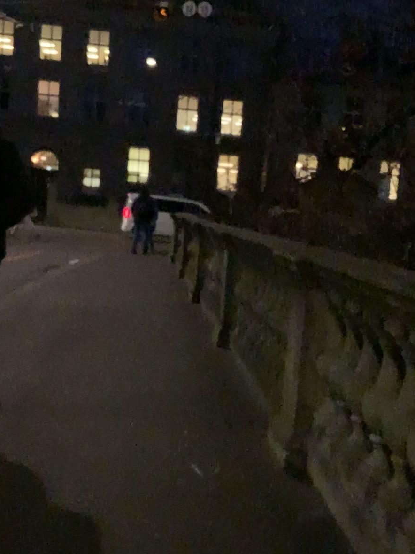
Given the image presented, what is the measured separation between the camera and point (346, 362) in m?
3.42

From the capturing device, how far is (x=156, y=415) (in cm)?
450

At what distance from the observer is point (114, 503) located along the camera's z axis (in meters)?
3.16

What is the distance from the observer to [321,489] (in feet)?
10.6

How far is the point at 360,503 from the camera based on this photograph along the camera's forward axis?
293cm

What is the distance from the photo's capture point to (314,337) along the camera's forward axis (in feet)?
12.6

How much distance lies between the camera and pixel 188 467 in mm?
3621

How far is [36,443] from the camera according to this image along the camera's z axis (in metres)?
3.88

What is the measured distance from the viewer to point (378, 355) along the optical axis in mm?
3144
